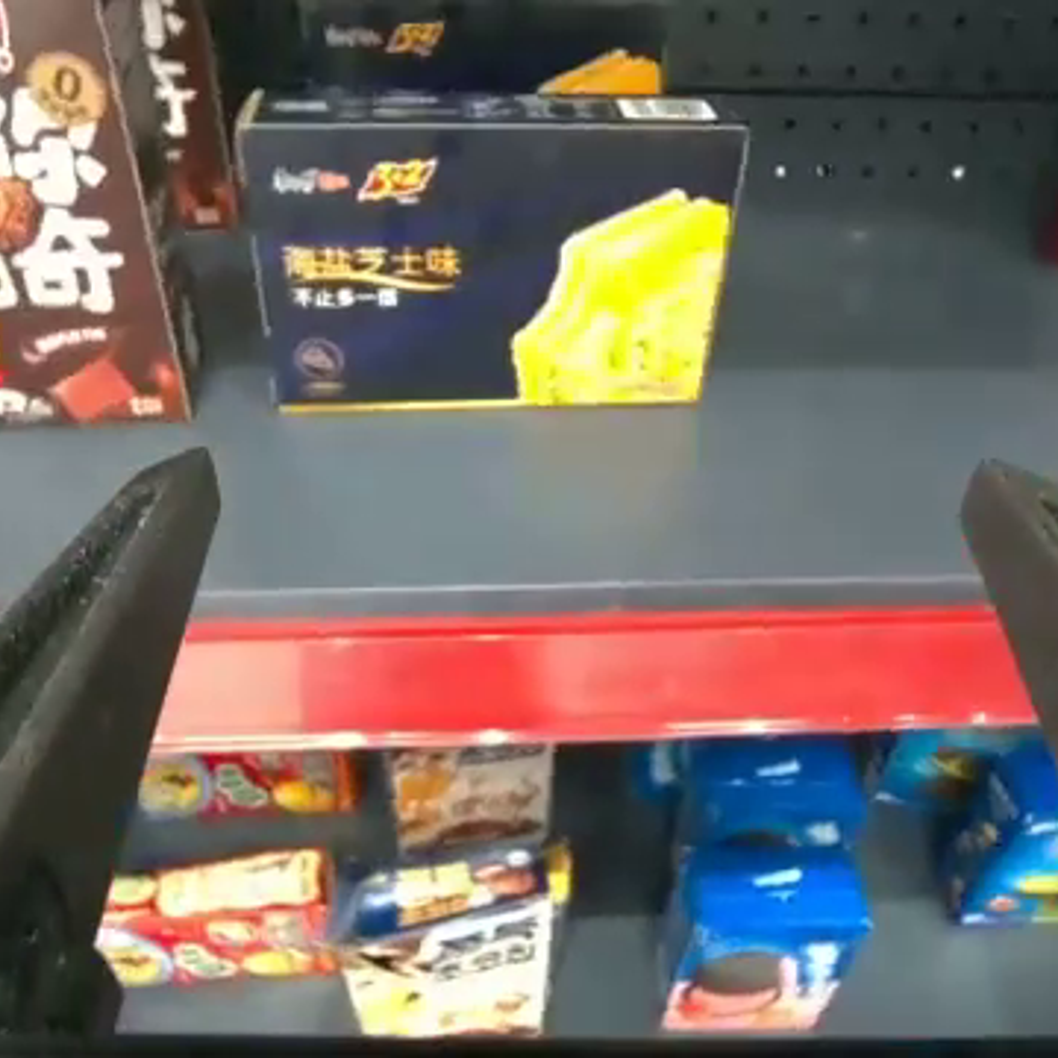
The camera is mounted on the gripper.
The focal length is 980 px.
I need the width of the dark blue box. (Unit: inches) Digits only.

4.1

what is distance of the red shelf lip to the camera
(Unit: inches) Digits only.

11.4

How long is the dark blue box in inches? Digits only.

6.2

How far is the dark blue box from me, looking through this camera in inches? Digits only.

12.5

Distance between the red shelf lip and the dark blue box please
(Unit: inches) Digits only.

5.3

